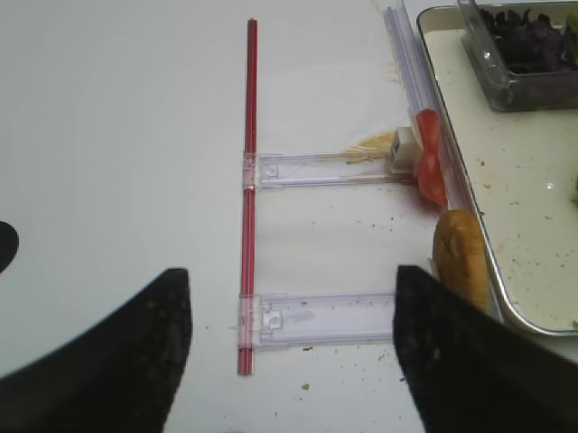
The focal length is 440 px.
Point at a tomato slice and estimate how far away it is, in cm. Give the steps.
Pixel: (430, 179)
Opposite edges: (424, 110), (433, 202)
Size in the image = √((433 - 424)² + (202 - 110)²) = 92 px
Actual size ≈ 7.8 cm
Distance = focal length × actual size / size in the image = 440 × 7.8 / 92 = 37.3 cm
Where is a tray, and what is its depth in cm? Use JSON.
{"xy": [517, 158], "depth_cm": 39.6}
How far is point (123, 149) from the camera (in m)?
0.406
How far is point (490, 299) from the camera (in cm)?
31.7
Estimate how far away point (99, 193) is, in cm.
37.8
